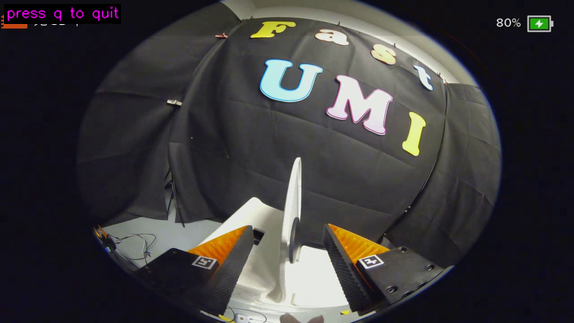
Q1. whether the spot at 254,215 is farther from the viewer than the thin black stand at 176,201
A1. nope

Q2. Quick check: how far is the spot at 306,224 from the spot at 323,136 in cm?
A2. 60.5 cm

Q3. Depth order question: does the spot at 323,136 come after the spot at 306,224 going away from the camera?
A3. nope

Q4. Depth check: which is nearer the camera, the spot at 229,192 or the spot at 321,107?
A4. the spot at 321,107

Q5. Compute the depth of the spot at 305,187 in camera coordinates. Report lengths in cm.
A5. 78.5 cm

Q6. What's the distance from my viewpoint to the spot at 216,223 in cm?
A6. 104.7 cm

